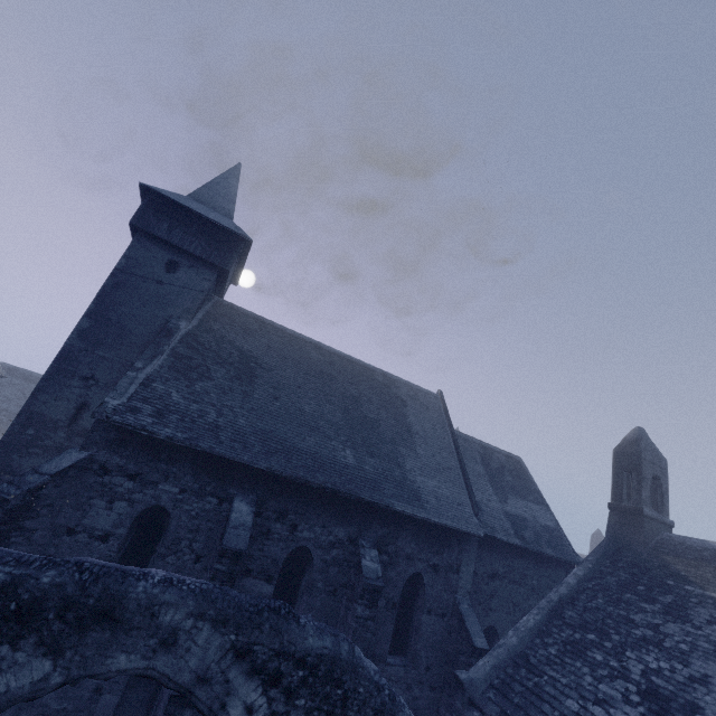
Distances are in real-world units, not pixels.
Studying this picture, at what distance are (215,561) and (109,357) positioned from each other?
25.2ft

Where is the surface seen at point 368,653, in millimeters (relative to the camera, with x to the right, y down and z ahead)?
(331, 9221, 11156)

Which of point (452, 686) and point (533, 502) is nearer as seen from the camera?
point (452, 686)

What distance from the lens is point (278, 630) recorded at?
20.9ft

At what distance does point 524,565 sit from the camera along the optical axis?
583 inches

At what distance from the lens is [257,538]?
10.6 meters

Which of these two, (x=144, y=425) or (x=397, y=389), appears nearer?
(x=144, y=425)

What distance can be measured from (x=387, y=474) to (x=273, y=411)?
4821 millimetres

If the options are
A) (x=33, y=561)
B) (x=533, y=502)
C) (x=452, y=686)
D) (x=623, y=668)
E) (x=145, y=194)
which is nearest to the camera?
(x=33, y=561)

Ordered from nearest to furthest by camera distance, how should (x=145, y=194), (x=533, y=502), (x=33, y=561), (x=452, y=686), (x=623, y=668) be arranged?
(x=33, y=561)
(x=623, y=668)
(x=452, y=686)
(x=145, y=194)
(x=533, y=502)

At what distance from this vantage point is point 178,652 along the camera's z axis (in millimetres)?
5832

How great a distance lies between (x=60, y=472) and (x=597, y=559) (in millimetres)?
17316

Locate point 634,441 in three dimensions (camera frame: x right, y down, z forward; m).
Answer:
(11.57, 3.48, 14.95)

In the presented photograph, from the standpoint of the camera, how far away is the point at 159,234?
13.6 m

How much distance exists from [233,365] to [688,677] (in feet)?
50.5

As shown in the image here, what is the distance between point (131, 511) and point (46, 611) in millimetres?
4254

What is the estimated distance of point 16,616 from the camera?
17.3 ft

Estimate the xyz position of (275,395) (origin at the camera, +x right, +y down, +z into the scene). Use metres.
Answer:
(-3.06, 1.39, 13.31)

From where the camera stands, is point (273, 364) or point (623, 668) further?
point (273, 364)

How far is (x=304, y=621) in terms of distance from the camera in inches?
264

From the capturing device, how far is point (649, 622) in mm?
10336

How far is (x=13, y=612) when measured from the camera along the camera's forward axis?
5285 mm

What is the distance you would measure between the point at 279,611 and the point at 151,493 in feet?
17.4
